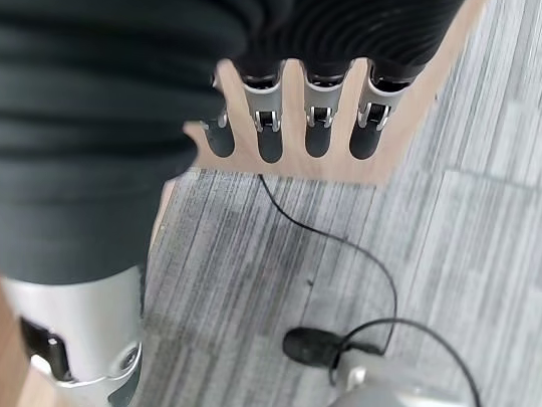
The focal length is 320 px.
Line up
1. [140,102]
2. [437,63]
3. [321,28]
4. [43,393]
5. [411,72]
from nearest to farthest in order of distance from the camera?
[140,102] < [321,28] < [411,72] < [437,63] < [43,393]

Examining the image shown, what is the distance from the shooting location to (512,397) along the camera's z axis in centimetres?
54.0

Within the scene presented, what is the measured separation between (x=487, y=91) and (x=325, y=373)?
24.28 inches

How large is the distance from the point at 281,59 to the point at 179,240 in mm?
594

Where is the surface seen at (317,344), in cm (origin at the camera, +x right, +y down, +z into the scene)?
(8.5, 25.9, 57.0)

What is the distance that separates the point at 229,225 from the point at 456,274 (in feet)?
1.419

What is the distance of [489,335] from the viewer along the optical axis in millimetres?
562

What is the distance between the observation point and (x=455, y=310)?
0.575 meters

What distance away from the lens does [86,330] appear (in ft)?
0.217

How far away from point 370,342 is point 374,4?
1.993ft

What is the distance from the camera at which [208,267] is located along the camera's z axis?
2.047 ft

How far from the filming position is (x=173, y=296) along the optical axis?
61.7cm

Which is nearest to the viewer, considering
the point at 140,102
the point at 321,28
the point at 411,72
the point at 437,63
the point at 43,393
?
the point at 140,102

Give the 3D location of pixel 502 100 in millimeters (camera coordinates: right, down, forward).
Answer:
(439, -193, 642)

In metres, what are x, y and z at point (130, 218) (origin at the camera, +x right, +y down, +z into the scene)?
(-0.027, 0.003, 0.060)

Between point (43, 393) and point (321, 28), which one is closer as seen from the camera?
point (321, 28)

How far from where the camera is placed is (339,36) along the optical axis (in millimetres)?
78

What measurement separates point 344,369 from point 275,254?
235 mm

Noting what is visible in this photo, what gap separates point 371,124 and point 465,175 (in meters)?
0.563

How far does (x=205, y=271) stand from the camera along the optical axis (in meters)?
0.623

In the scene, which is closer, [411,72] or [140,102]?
[140,102]

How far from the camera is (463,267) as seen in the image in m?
0.588

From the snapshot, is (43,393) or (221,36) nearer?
(221,36)
